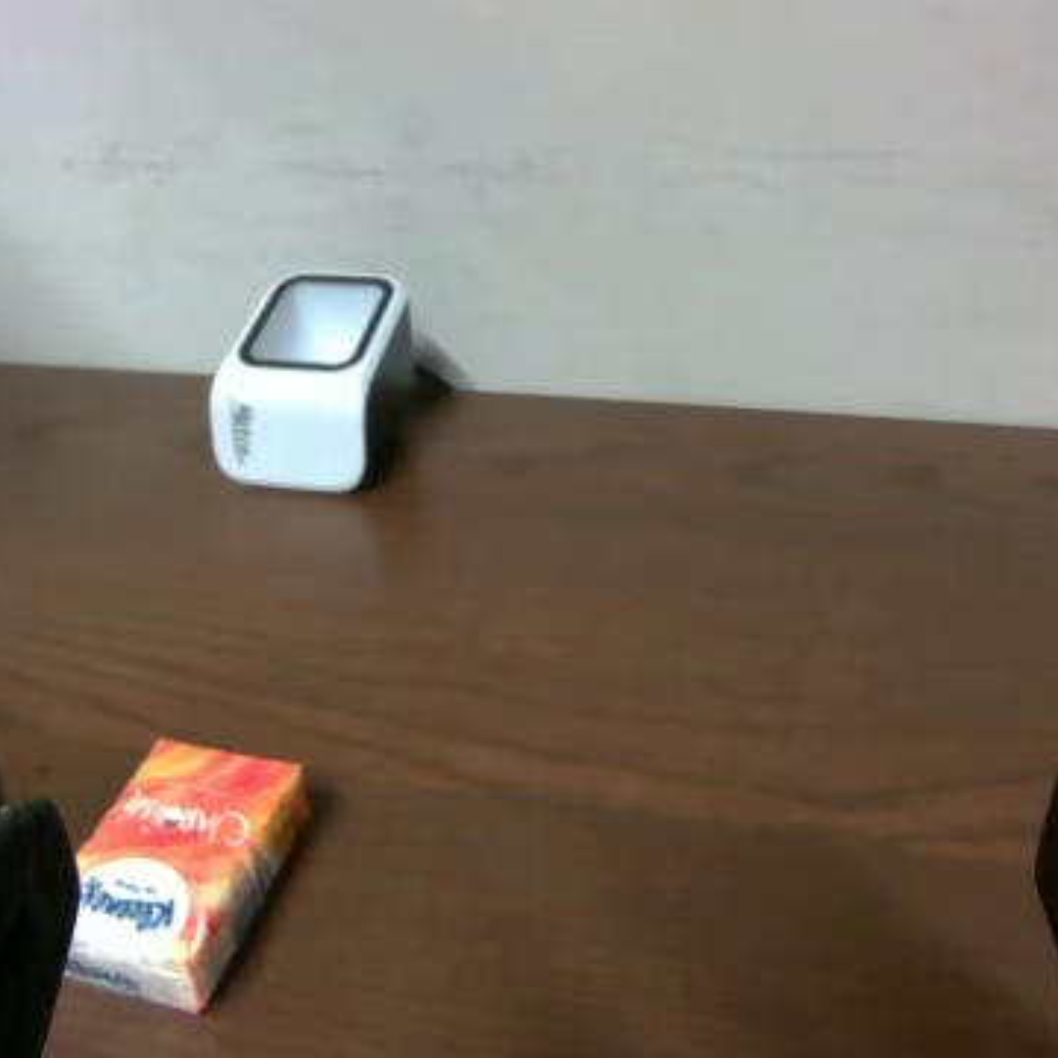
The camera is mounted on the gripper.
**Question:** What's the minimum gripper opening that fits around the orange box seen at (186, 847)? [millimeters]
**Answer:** 52 mm

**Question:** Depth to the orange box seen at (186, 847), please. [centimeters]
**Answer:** 27.3 cm

